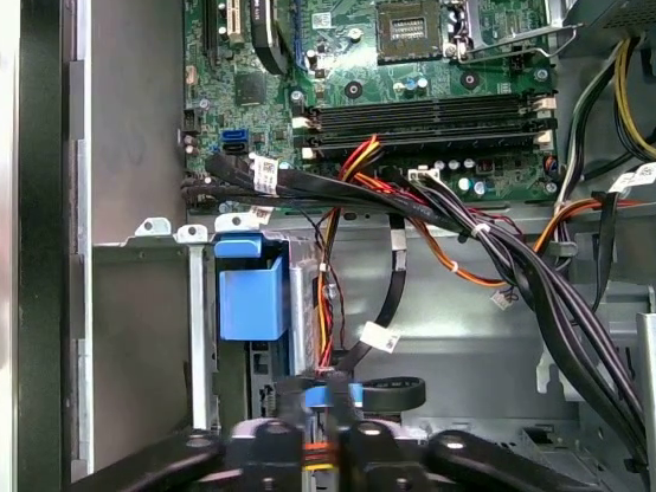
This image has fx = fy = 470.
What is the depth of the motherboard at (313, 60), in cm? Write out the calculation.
True size ≈ 24.3 cm
Opposite edges: (184, 59), (550, 63)
Size in pixels = √((550 − 184)² + (63 − 59)²) = 366 px
Depth = focal length × true size / size in pixels = 470 × 24.3 / 366 = 31.2 cm
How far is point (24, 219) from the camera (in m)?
0.18
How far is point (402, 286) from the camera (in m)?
0.27
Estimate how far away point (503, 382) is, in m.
0.30
